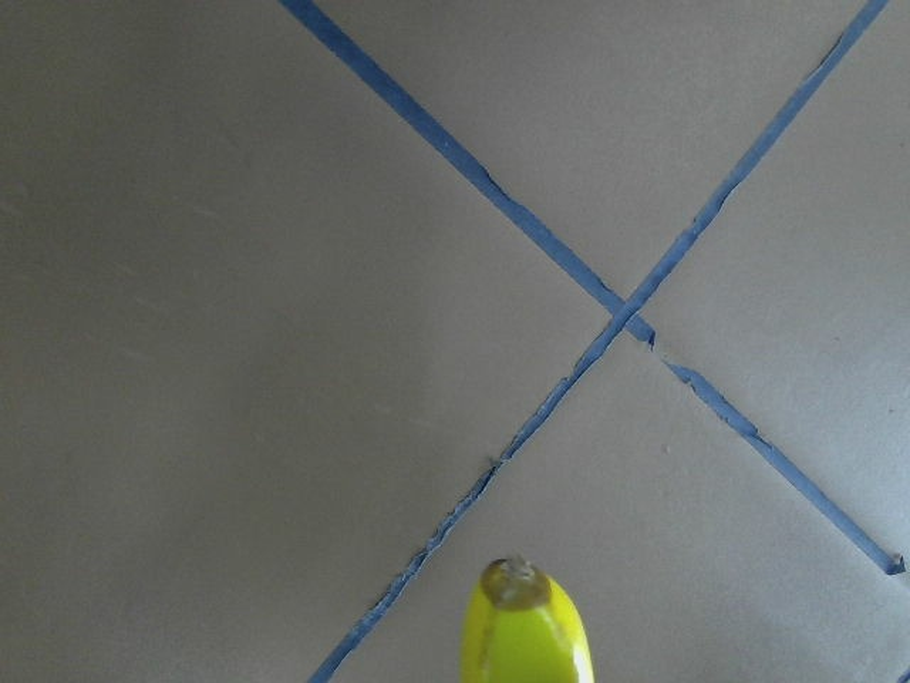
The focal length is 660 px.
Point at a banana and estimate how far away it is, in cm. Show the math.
Position in the image: (522, 636)
Edge pixels: (465, 620), (580, 620)
Size in the image = 580 − 465 = 115 px
Physical size ≈ 3.2 cm
Distance = focal length × physical size / size in the image = 660 × 3.2 / 115 = 18.4 cm
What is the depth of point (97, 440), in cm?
30.9
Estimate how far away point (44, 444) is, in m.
0.30
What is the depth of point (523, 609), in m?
0.17
